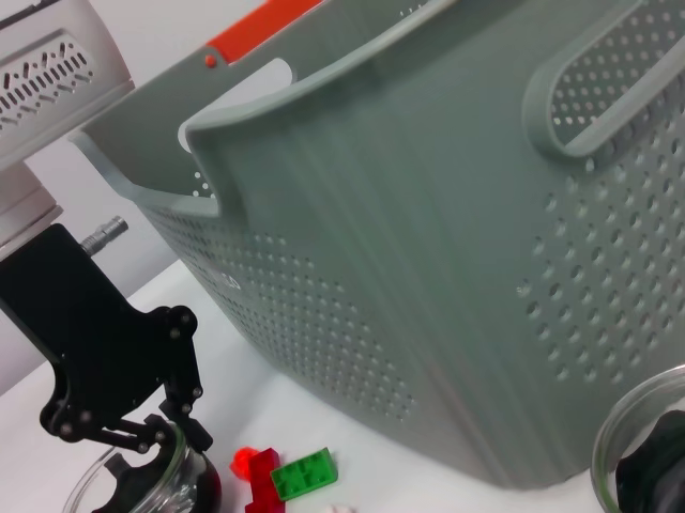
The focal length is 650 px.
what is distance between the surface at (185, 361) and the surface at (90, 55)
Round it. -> about 0.17 metres
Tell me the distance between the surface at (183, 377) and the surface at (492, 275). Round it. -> about 0.21 metres
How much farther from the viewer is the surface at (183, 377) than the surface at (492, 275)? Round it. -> about 0.14 metres
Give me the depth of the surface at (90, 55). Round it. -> about 0.26 metres
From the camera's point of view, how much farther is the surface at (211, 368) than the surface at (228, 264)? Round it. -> about 0.19 metres
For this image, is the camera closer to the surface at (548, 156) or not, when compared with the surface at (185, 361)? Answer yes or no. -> yes
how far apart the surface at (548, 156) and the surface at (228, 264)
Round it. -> about 0.17 metres
